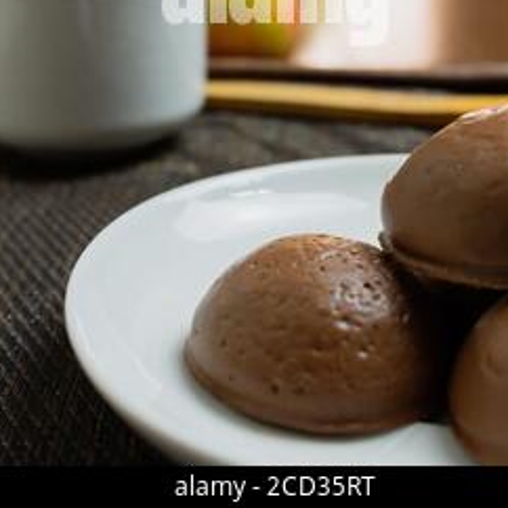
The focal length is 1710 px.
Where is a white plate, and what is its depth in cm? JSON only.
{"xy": [171, 286], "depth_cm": 49.5}
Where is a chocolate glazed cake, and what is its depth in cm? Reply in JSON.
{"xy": [320, 339], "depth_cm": 42.8}
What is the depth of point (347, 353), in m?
0.426
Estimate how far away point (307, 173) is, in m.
0.580
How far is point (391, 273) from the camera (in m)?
0.450
